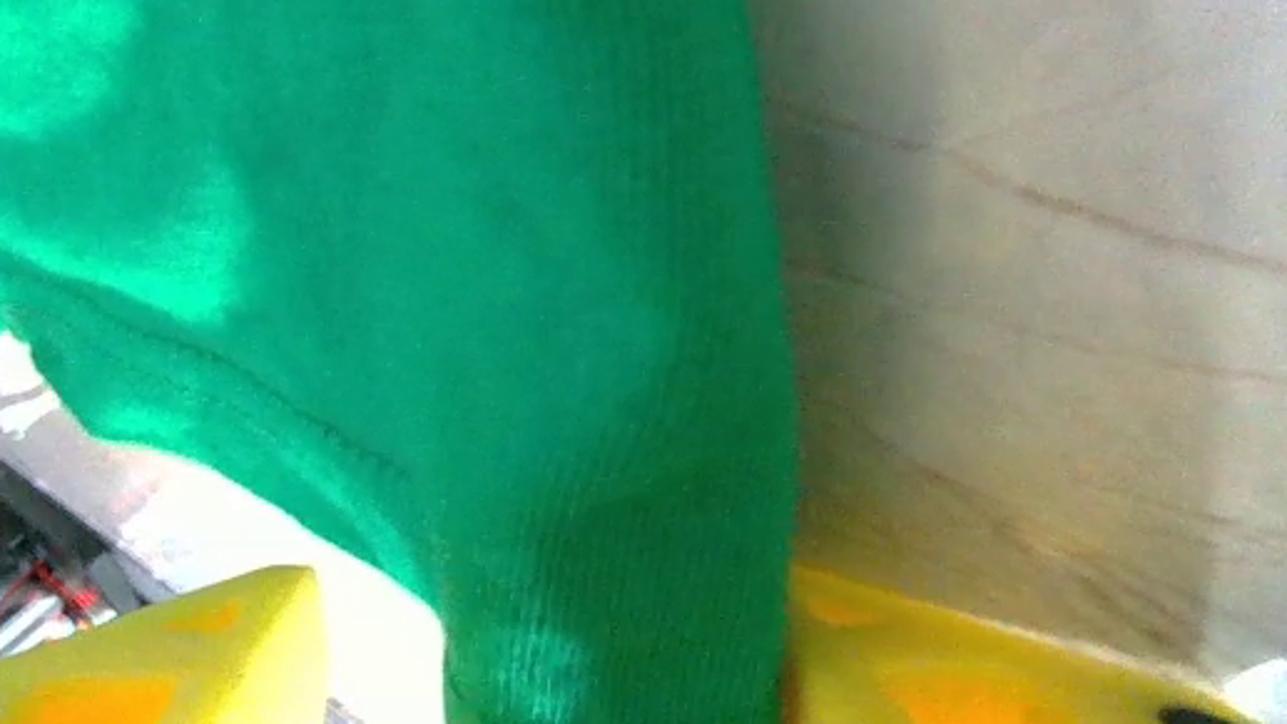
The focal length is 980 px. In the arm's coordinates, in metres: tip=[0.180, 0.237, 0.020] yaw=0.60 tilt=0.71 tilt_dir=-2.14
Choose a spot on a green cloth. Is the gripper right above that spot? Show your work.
Green cloth: pixel (347, 18)
Spot straight below the gripper: (524, 613)
Offset right in the picture ≈ -0.023 m
Offset up in the picture ≈ 0.052 m
Picture right, in the arm's axes = (cos(yaw), sin(yaw)) = (cos(0.60), sin(0.60)) = (0.825, 0.565)
Picture up, in the arm's axes = (-sin(yaw), cos(yaw)) = (-0.565, 0.825)
Move = offset right × picture right + offset up × picture up = -0.023 × (0.825, 0.565) + 0.052 × (-0.565, 0.825) = (-0.048, 0.030) m
Goal = tip + move = (0.180, 0.237) + (-0.048, 0.030) = (0.132, 0.267) m
Distance to move = √((-0.048)² + 0.030²) = 0.057 m
Lined up (within 0.02 m)? 0.057 ≥ 0.02, so no
